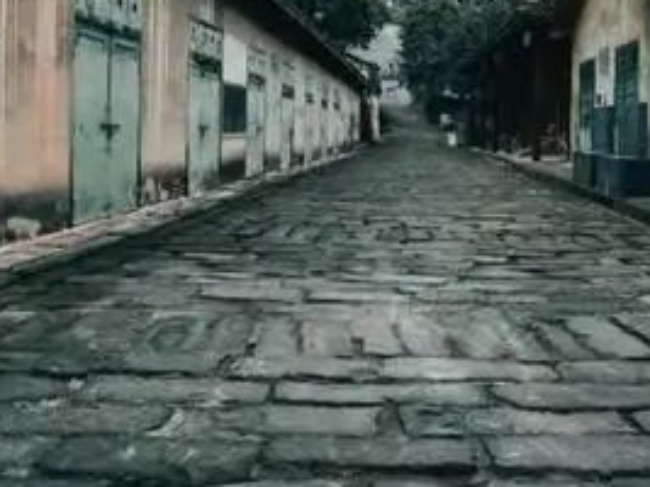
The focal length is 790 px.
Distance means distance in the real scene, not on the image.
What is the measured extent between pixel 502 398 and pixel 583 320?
1495mm

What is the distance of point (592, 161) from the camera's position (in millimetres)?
12570

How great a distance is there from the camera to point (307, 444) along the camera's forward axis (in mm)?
2932

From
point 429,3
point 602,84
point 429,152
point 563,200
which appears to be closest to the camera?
point 563,200

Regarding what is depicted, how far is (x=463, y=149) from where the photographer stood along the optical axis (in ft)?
122

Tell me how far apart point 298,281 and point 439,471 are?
3232 mm

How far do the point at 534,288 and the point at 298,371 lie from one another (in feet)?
7.90

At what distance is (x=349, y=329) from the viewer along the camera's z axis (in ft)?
14.6

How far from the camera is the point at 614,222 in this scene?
31.0ft

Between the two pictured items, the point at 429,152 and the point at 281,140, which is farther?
the point at 429,152

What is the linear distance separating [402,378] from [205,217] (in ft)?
21.2

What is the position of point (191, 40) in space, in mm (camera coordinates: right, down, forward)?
(-1943, -2994, 11568)

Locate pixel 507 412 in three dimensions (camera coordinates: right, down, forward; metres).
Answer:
(0.73, 0.66, 3.21)

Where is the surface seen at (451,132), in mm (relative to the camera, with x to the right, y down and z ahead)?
(7970, -6946, 48660)

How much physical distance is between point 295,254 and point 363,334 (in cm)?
278

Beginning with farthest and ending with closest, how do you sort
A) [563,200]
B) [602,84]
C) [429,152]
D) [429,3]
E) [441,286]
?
[429,3], [429,152], [602,84], [563,200], [441,286]

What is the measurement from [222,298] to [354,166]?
17099 mm

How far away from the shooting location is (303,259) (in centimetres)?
681

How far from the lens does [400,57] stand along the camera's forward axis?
206ft

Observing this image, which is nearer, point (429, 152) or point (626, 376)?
point (626, 376)

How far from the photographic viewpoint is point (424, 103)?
200 ft

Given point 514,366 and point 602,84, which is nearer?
point 514,366

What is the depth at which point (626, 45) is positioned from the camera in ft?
47.5
